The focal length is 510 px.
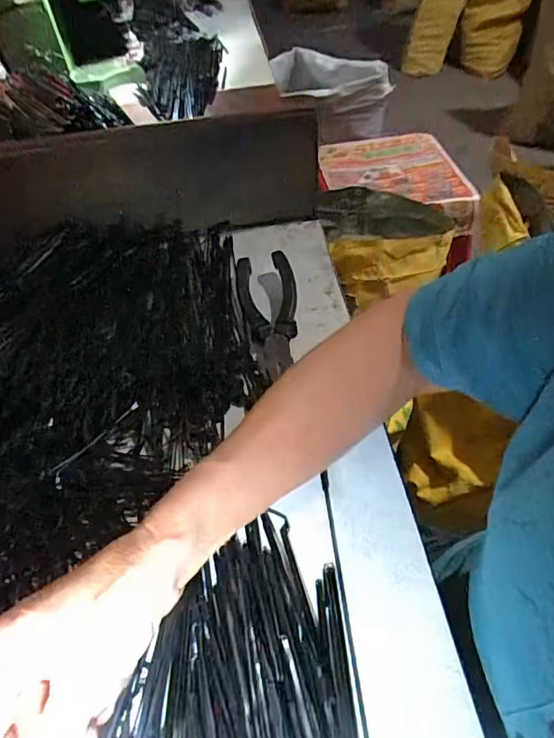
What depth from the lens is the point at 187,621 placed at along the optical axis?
29.7cm

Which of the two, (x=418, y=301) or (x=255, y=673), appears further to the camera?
(x=418, y=301)

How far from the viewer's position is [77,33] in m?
0.845

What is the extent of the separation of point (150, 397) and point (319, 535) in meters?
0.170

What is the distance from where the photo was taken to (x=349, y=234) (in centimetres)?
85.3

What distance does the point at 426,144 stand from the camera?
1.149 m

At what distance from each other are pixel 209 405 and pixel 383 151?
3.223 ft

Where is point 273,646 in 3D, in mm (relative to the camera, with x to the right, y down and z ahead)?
(-2, 157, 289)

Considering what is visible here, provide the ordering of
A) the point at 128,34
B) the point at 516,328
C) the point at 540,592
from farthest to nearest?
1. the point at 128,34
2. the point at 516,328
3. the point at 540,592

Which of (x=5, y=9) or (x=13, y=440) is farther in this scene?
(x=5, y=9)

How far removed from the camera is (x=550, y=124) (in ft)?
6.466

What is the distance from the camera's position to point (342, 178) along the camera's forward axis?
111.3 cm

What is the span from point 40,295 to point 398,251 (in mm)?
370

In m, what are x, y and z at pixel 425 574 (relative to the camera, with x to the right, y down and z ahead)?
(0.089, 0.124, 0.307)

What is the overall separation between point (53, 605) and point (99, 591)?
21mm

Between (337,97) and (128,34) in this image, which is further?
(337,97)

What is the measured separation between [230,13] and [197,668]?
1.318 meters

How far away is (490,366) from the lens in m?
0.284

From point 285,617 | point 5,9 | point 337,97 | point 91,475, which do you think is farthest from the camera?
point 337,97

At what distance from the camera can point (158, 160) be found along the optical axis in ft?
1.796

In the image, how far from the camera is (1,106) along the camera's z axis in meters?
0.702

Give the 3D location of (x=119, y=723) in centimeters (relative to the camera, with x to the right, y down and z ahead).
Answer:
(-8.2, 18.5, 26.7)

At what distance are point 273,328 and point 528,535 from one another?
0.257 metres
